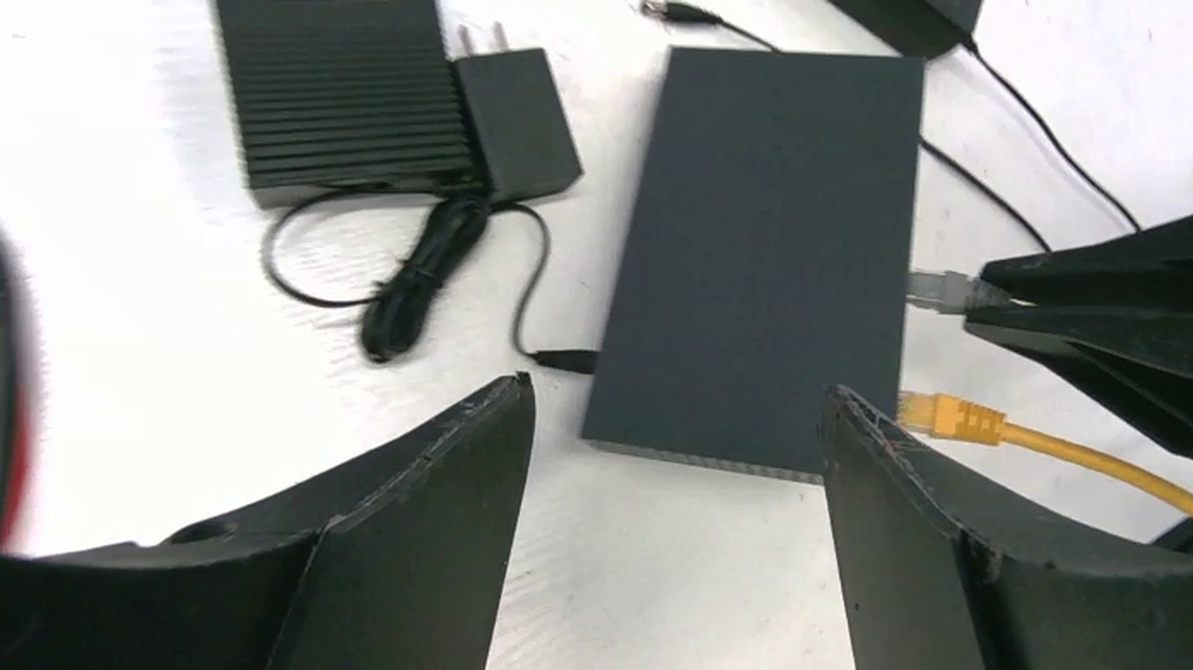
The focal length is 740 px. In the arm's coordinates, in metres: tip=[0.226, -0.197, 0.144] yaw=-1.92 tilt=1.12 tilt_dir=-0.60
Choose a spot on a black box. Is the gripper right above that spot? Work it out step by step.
Black box: pixel (754, 318)
Going straight down, the gripper lands at: (519, 416)
Error right in the image ≈ 0.063 m
Error up in the image ≈ 0.032 m
Image right, in the arm's axes = (cos(yaw), sin(yaw)) = (cos(-1.92), sin(-1.92)) = (-0.342, -0.940)
Image up, in the arm's axes = (-sin(yaw), cos(yaw)) = (0.940, -0.342)
Move = error right · image right + error up · image up = 0.063 · (-0.342, -0.940) + 0.032 · (0.940, -0.342) = (0.009, -0.070) m
Target = tip + move = (0.226, -0.197) + (0.009, -0.070) = (0.235, -0.267) m
Length of the move = √(0.009² + (-0.070)²) = 0.071 m
Lined up (within 0.02 m)? 0.071 ≥ 0.02, so no
